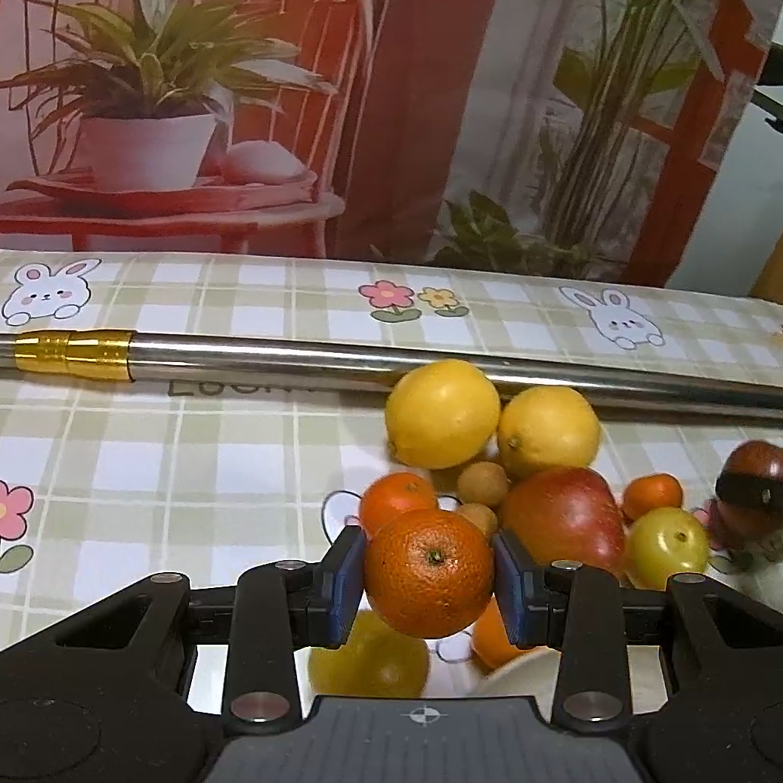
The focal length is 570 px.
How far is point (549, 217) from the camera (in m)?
0.670
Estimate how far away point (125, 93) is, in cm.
42.6
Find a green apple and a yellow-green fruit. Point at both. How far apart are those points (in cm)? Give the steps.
Green apple: at (665, 544), depth ≈ 25.4 cm
Yellow-green fruit: at (443, 411), depth ≈ 27.8 cm
Offset across the image ≈ 12.7 cm
Depth offset = 27.8 - 25.4 = 2.4 cm
Distance = sqrt(offset across the image^2 + depth offset^2) = sqrt(12.7^2 + 2.4^2) = 12.9 cm
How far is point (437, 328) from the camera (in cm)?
40.0
